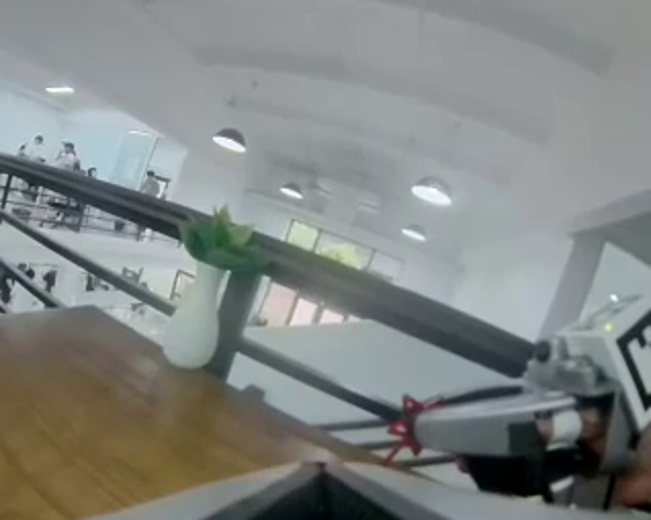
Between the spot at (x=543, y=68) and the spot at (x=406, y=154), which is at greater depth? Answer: spot at (x=406, y=154)
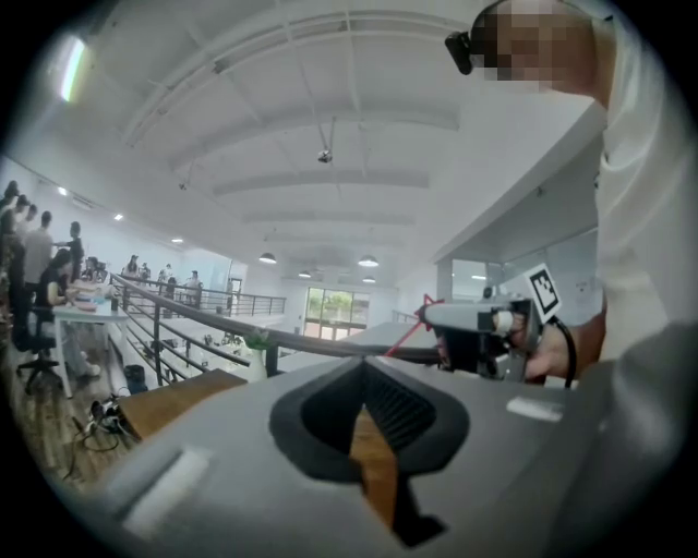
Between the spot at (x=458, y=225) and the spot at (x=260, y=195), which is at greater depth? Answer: spot at (x=260, y=195)
